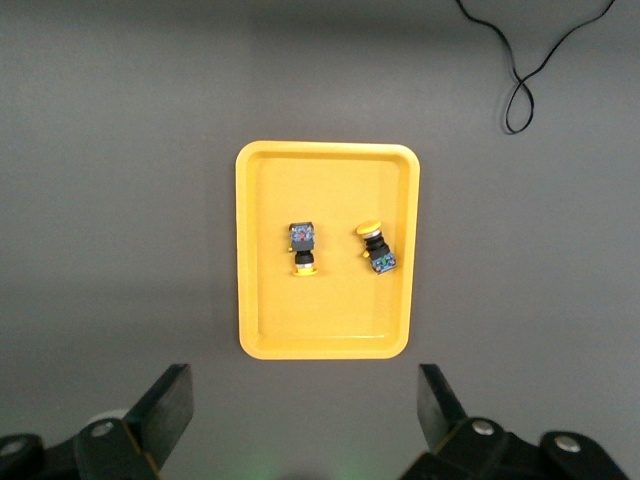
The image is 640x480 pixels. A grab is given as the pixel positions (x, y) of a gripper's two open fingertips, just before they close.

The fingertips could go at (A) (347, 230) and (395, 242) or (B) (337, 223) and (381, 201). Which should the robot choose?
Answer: A

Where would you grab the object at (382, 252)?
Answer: [[358, 252], [390, 238]]

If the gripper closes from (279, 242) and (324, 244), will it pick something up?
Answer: Yes

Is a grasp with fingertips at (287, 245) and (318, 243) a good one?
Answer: Yes

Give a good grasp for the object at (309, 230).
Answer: [[286, 248], [319, 245]]

